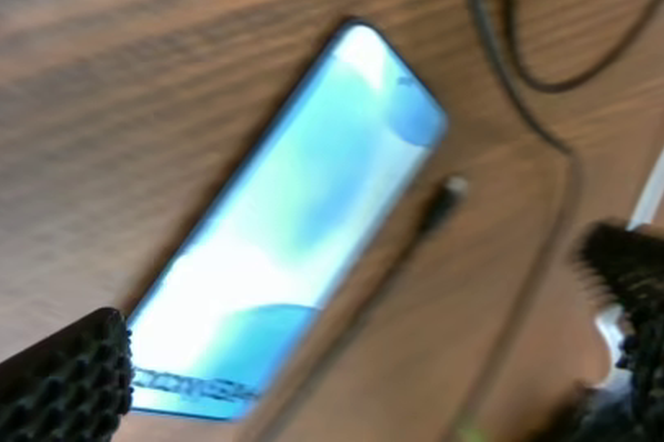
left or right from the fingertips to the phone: left
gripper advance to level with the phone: 80 mm
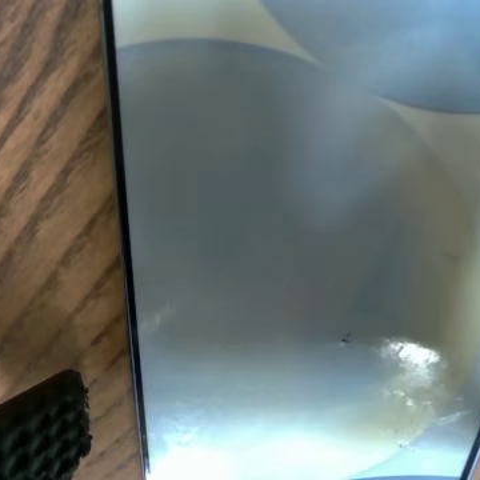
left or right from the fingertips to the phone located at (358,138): right
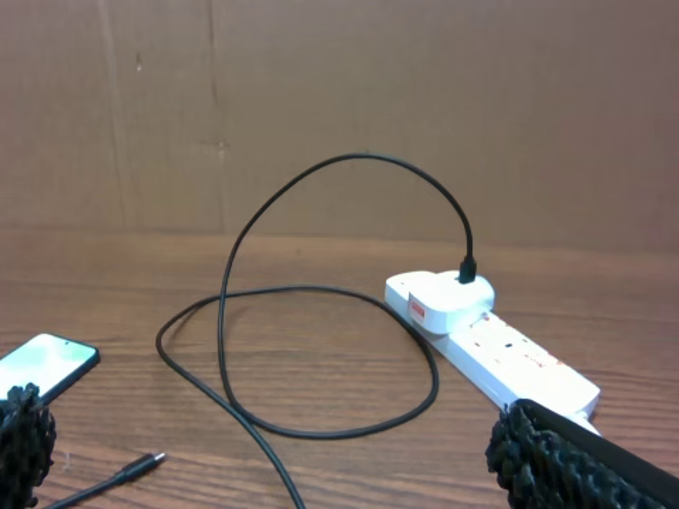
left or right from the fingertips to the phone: left
